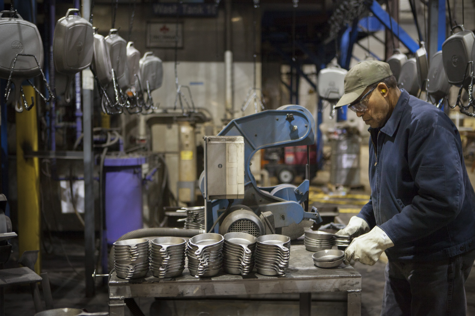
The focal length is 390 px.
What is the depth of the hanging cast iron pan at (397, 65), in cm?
443.8
